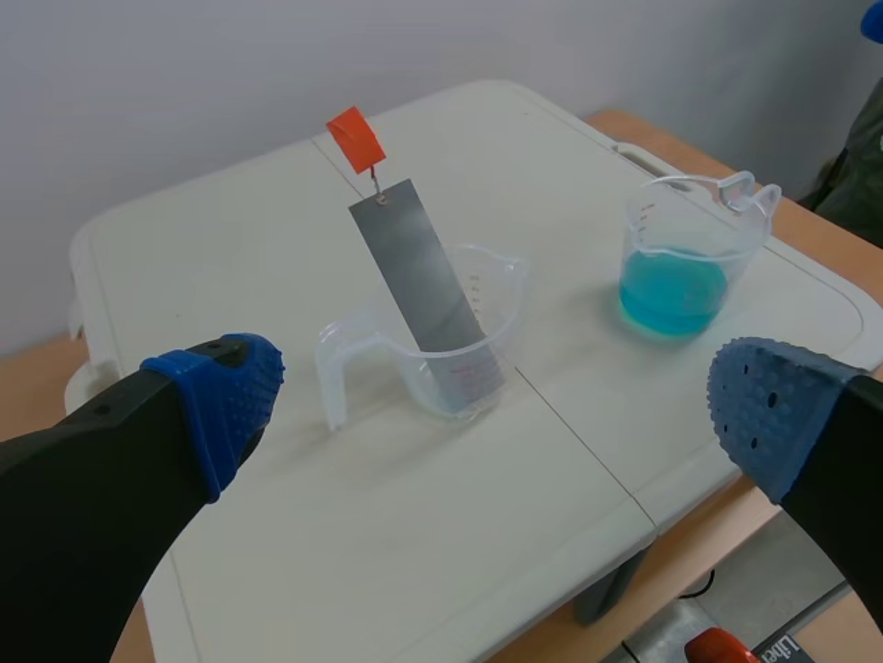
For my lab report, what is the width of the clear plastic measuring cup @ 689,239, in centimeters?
7.9
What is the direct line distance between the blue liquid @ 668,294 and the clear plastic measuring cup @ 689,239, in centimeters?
8.1
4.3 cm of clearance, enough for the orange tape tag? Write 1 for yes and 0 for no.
1
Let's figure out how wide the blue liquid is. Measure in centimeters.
7.1
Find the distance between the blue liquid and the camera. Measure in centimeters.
37.6
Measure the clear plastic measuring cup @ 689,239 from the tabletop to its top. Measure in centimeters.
8.6
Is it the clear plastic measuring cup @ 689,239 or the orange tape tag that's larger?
clear plastic measuring cup
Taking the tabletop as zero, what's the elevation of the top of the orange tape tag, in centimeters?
16.9
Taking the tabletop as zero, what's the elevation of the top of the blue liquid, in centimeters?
7.1
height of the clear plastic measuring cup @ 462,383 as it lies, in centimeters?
8.8
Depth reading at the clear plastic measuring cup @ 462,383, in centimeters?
34.1
